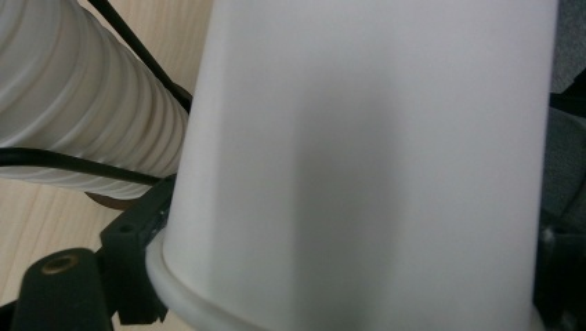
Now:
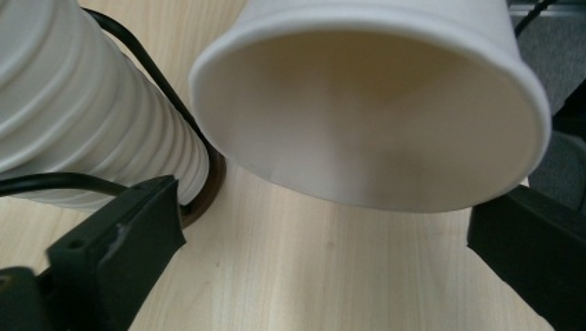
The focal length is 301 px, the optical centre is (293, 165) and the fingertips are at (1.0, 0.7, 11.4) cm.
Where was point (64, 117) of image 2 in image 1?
[8, 86]
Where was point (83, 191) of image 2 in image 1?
[44, 167]
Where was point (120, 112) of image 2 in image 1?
[82, 80]
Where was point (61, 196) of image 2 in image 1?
[23, 172]
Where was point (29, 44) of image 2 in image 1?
out of view
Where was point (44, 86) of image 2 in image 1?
out of view
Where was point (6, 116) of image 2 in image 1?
out of view
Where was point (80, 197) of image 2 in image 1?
[46, 173]
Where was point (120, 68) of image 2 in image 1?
[82, 28]
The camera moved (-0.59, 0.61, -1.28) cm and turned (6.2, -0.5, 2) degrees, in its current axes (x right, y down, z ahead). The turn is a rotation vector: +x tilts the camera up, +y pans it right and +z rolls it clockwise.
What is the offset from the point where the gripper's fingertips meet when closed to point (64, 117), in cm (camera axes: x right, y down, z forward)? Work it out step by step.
Match in image 1: (8, 86)
Lens distortion: small
Without the rotation = (8, 86) rotated by (-6.2, 0.5, -2) degrees = (17, 130)
Parallax in x = 17 − 64 = -47 px
Pixels from centre = 17 − 293 = -276 px
Depth = (focal length × move right − pixels from centre × move ahead) ÷ parallax = (301 × (-0.59) − (-276) × (-1.28)) ÷ (-47) = (-177.59 − 353.28) ÷ (-47) = -530.87 ÷ (-47) = 11.3 cm
Right of the camera = (x − centre x) × depth ÷ focal length = (64 − 293) × 11.3 ÷ 301 = -8.6 cm
Down from the camera = (y − centre y) × depth ÷ focal length = (117 − 165) × 11.3 ÷ 301 = -1.8 cm
From the fingertips = (right, down, depth) − fingertips = (-8.6, -1.8, 11.3) − (1.0, 0.7, 11.4) = (-9.6, -2.5, -0.1) cm
Between the fingers? no
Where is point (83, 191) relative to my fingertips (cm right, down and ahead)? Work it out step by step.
Match in image 1: (44, 167)
Lens distortion: small
Without the rotation = (44, 167) rotated by (-6.2, 0.5, -2) degrees = (47, 208)
Parallax in x = 47 − 83 = -36 px
Pixels from centre = 47 − 293 = -246 px
Depth = (focal length × move right − pixels from centre × move ahead) ÷ parallax = (301 × (-0.59) − (-246) × (-1.28)) ÷ (-36) = (-177.59 − 314.88) ÷ (-36) = -492.47 ÷ (-36) = 13.7 cm
Right of the camera = (x − centre x) × depth ÷ focal length = (83 − 293) × 13.7 ÷ 301 = -9.6 cm
Down from the camera = (y − centre y) × depth ÷ focal length = (191 − 165) × 13.7 ÷ 301 = 1.2 cm
From the fingertips = (right, down, depth) − fingertips = (-9.6, 1.2, 13.7) − (1.0, 0.7, 11.4) = (-10.6, 0.5, 2.3) cm
Between the fingers? no
